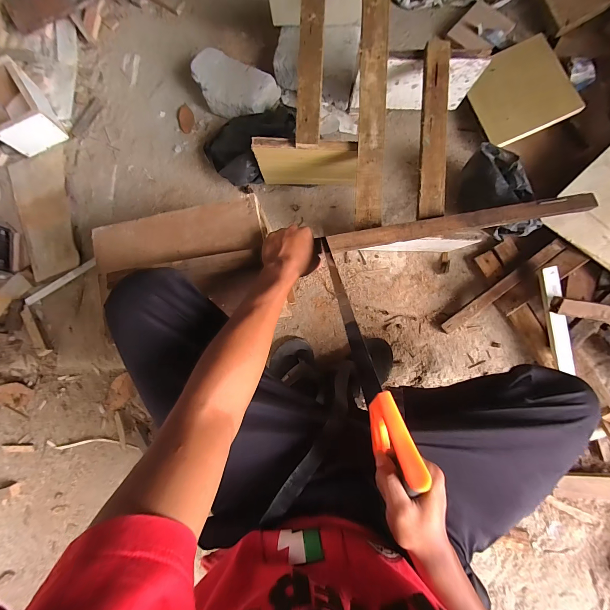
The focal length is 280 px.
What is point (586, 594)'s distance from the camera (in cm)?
67.0

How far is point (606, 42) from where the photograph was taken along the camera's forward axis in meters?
0.689

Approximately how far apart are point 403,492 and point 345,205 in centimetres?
62.2

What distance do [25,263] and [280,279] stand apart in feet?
2.668

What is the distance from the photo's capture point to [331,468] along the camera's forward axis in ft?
1.226

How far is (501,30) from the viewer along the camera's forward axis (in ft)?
2.337

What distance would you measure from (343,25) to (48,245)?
95.8 centimetres

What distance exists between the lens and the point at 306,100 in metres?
0.540

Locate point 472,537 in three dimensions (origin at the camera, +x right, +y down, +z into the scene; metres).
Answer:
(0.233, 0.322, 0.390)

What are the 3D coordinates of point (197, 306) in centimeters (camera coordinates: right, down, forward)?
(-14.3, 0.1, 37.5)

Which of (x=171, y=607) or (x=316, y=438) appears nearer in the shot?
(x=171, y=607)

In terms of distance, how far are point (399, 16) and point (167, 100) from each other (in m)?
0.659

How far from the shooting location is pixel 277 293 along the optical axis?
1.306 ft

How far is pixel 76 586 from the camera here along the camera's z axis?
15.2cm

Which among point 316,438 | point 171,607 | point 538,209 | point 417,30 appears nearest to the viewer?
point 171,607

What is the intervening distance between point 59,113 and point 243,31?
56.0 centimetres

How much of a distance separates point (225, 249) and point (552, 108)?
2.666 feet

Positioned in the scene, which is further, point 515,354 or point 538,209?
point 515,354

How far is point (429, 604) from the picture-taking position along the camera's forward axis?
0.250 m

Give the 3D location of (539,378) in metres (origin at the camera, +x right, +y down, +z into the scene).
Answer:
(0.390, 0.123, 0.470)

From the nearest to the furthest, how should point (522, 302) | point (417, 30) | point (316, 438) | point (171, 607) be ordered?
point (171, 607), point (316, 438), point (522, 302), point (417, 30)

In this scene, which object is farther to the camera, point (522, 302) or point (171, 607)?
point (522, 302)

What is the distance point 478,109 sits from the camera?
0.688 m
